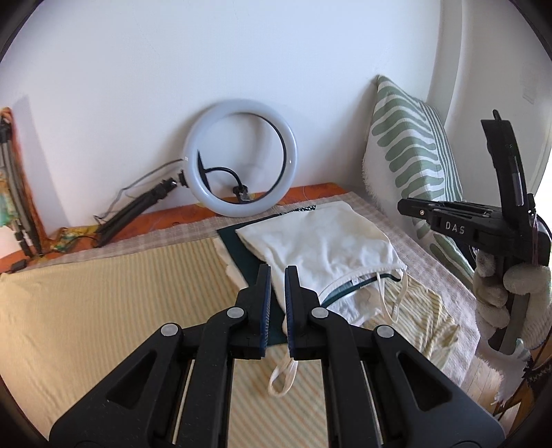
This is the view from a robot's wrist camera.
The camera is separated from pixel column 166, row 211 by 16.9in.
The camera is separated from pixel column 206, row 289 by 11.5in.
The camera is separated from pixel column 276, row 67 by 14.7in.
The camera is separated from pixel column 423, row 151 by 20.7in.
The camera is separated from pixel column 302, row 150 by 21.6in.
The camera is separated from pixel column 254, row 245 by 11.1in.
